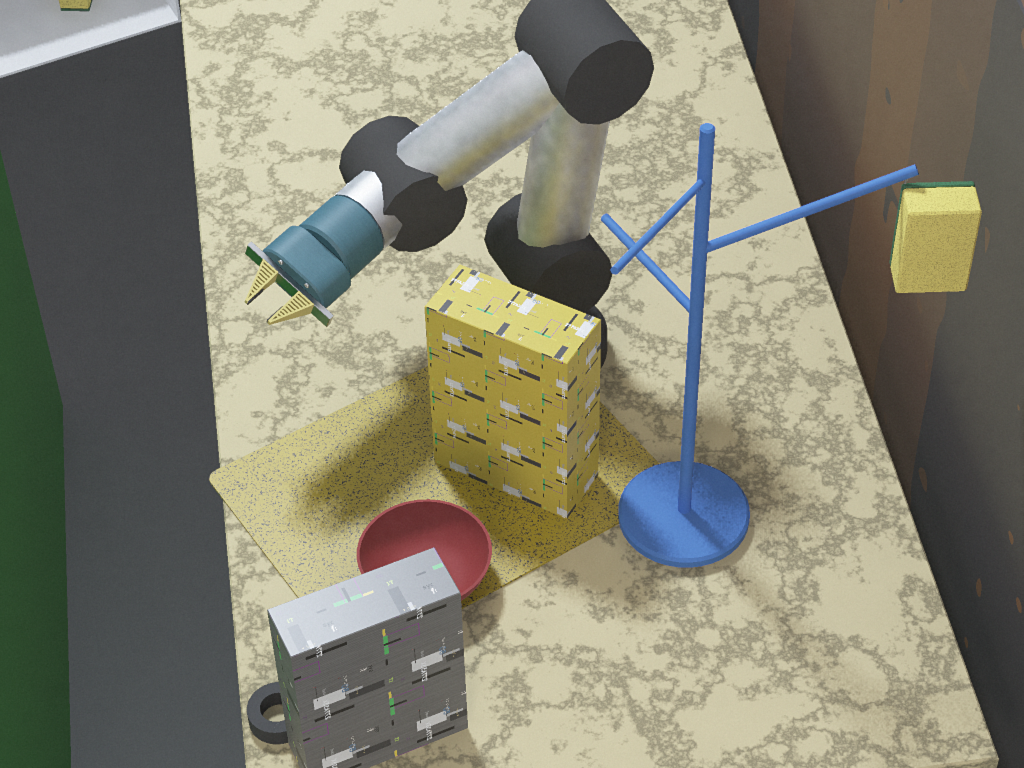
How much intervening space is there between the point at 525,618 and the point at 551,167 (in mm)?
434

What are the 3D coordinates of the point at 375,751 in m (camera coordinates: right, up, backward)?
(-0.123, -0.331, -2.016)

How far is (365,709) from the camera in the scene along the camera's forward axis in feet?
6.442

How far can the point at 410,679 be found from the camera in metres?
1.962

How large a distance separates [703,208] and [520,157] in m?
0.714

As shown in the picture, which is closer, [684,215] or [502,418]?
[502,418]

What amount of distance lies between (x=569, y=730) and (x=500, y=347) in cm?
36.0

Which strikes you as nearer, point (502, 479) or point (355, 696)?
point (355, 696)

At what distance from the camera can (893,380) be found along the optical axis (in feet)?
8.001

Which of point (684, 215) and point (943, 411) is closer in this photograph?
point (943, 411)

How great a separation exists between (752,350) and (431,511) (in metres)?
0.416

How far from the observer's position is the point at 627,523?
2197 mm

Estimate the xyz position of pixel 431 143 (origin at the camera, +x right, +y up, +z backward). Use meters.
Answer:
(-0.078, 0.233, -2.168)

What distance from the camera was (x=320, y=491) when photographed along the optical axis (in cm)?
225.0

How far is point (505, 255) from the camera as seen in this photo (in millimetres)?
2254

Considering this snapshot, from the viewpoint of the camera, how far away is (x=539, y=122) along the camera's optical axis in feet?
6.974

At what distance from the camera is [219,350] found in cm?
239.0

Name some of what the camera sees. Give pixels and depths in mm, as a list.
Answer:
- bowl [425, 532]: 2194 mm
